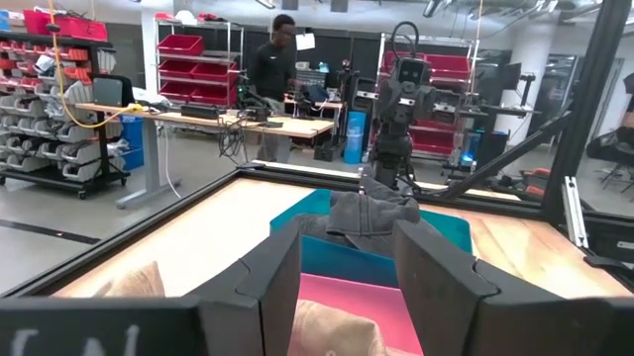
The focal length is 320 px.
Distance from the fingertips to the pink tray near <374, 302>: 23.8 cm.
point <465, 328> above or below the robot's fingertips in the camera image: Below.
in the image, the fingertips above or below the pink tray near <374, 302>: Above.
